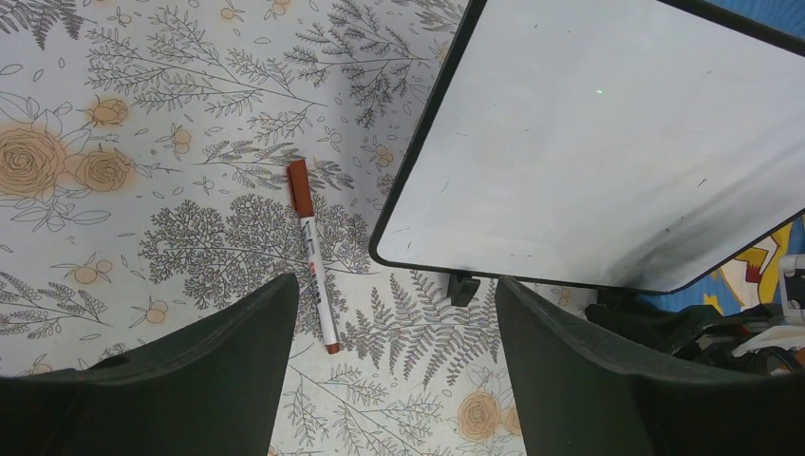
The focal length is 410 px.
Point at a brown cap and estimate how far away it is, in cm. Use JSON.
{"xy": [297, 170], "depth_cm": 29.1}
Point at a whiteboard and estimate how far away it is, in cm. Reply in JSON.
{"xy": [605, 163], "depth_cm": 23.6}
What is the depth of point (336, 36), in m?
0.319
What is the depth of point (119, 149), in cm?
26.4
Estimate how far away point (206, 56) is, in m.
0.286
